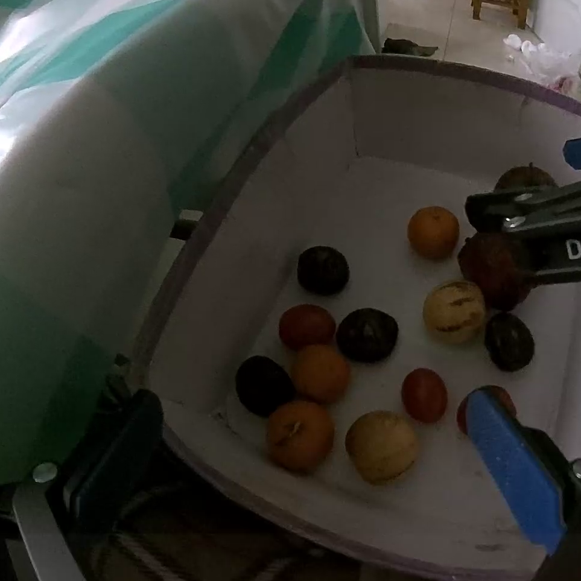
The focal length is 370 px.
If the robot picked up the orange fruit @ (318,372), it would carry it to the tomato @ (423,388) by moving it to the right in the frame.
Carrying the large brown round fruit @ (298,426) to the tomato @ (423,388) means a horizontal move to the right in the frame.
